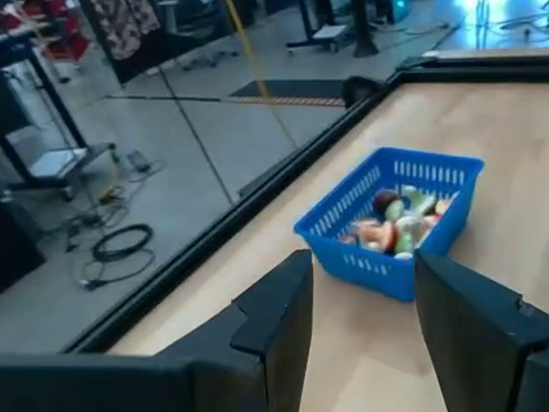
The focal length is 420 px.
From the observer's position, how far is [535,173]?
409 mm

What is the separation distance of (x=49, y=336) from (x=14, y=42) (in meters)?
2.093

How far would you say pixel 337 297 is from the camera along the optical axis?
352mm

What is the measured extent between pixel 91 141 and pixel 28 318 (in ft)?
7.046

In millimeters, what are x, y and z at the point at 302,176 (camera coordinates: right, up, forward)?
(37, 39, 546)

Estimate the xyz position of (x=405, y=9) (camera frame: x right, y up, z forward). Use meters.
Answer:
(1.417, 2.121, 4.307)

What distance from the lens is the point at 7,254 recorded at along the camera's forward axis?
2.160 metres

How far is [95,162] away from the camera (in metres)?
3.307

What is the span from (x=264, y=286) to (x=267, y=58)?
15.360 feet

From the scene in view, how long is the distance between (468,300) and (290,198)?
0.438 m

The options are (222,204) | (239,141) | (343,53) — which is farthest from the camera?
(343,53)

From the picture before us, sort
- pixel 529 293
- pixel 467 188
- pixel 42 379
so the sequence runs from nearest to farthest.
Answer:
pixel 42 379 → pixel 529 293 → pixel 467 188

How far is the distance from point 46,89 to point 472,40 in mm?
3244

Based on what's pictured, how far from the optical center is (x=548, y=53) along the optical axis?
629 millimetres

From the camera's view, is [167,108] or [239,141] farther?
[167,108]

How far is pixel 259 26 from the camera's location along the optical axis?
552.8cm

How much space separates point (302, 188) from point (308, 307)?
17.01 inches

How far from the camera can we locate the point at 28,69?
3.203m

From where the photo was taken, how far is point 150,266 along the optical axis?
77.40 inches

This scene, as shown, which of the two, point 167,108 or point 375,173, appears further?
point 167,108

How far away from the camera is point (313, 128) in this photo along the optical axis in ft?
8.714

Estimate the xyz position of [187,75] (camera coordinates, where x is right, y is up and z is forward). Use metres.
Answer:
(-0.971, 1.495, 4.870)

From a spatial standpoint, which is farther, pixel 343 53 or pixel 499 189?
pixel 343 53
